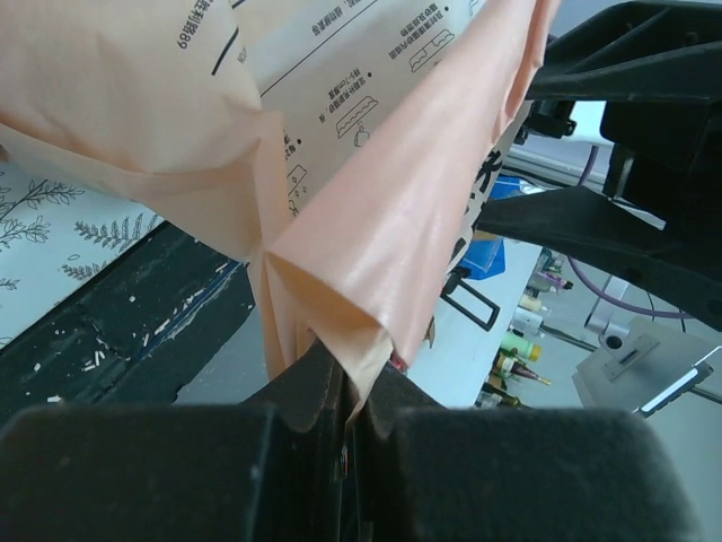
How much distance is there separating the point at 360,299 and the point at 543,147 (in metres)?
0.77

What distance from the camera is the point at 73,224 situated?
0.624ft

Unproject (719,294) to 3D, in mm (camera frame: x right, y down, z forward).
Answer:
(148, 8, 176)

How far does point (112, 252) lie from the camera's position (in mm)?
214

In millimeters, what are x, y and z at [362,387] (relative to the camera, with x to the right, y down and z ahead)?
(2, 22, 88)

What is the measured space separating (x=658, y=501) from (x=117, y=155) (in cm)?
14.3

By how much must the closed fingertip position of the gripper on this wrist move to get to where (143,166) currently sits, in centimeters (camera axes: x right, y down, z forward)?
(-6.0, -5.0, -1.9)

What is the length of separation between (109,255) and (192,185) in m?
0.10

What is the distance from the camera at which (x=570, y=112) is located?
378 mm

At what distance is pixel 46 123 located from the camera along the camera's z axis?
0.13 metres

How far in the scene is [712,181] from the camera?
179 millimetres

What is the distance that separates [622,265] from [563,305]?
9.885 feet

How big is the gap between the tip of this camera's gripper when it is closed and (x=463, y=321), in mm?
2317

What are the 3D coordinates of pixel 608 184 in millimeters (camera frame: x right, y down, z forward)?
(137, -48, 234)

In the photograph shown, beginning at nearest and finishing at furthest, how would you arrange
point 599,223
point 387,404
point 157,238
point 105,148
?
1. point 387,404
2. point 105,148
3. point 599,223
4. point 157,238

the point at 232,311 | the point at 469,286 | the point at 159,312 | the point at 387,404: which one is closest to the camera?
the point at 387,404

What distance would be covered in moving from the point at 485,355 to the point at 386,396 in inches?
96.11

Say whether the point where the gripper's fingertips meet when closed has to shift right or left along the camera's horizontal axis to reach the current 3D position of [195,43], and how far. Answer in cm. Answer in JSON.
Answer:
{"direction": "left", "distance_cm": 4.1}

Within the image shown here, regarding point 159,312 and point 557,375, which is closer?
point 159,312

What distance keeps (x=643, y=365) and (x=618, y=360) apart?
2.97 inches

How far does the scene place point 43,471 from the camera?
0.100ft

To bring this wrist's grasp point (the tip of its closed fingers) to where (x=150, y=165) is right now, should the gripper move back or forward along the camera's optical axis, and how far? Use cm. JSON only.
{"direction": "back", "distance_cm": 2.0}

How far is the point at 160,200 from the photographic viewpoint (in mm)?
142

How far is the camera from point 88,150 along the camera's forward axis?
129mm

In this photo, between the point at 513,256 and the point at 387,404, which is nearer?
the point at 387,404

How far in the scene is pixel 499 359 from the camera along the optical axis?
8.318ft

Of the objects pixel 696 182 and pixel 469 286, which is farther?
pixel 469 286
